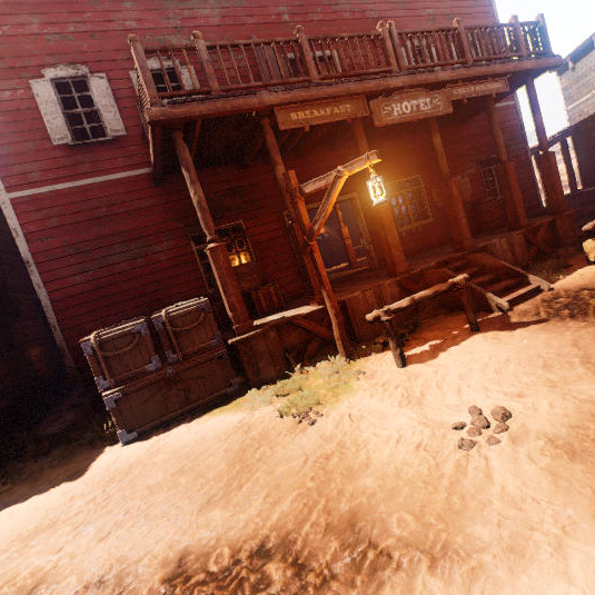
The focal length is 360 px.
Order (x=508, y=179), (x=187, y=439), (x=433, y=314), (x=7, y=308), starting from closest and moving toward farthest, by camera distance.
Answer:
(x=187, y=439) → (x=433, y=314) → (x=508, y=179) → (x=7, y=308)

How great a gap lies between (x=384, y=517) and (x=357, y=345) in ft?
14.7

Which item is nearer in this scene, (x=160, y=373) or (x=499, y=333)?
(x=499, y=333)

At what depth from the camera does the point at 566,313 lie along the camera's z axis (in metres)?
5.17

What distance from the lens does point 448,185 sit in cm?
812

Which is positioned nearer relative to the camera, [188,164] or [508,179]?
[188,164]

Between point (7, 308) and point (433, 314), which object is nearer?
point (433, 314)

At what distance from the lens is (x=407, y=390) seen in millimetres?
4363

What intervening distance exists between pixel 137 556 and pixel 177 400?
10.3 feet

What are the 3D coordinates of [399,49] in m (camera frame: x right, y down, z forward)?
(2.11, -5.08, 7.25)

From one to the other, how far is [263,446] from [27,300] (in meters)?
10.9

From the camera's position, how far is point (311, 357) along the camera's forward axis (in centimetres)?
683

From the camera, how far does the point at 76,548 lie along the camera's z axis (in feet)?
11.3

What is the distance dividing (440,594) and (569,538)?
2.64 feet

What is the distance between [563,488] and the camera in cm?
229

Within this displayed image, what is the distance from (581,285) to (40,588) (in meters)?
8.36

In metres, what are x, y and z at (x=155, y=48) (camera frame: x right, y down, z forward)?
(-2.22, -3.89, 5.63)

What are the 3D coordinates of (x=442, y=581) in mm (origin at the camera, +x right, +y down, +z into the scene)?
(814, 1592, 1973)

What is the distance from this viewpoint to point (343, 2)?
10.4 meters

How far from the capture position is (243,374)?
6.57m

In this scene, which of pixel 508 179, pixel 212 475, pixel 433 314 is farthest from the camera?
pixel 508 179

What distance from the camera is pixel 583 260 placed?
787 centimetres

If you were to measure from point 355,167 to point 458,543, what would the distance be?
14.8ft
